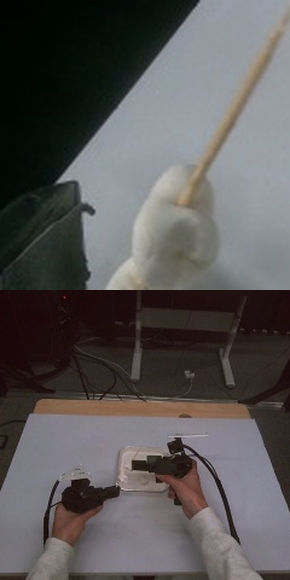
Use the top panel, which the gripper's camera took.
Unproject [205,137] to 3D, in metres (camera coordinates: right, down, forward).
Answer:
(0.044, -0.005, 0.359)

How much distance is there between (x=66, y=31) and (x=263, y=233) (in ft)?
2.545

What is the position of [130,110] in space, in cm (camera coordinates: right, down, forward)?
(-1.1, -3.1, 47.2)

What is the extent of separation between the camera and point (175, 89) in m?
0.434

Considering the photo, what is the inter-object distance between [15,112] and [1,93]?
41mm

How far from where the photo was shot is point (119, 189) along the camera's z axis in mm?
404

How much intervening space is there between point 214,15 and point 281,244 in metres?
0.267

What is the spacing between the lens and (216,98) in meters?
0.376

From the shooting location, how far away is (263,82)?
1.136 ft

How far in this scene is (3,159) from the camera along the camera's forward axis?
3.361 feet

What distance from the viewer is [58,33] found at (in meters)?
0.969

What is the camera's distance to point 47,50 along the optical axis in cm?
97.6

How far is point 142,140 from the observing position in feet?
1.386

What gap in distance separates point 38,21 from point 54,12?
0.033 m

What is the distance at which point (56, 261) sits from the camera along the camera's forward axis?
87 millimetres

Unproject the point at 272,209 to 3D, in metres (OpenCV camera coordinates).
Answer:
(0.071, 0.036, 0.271)
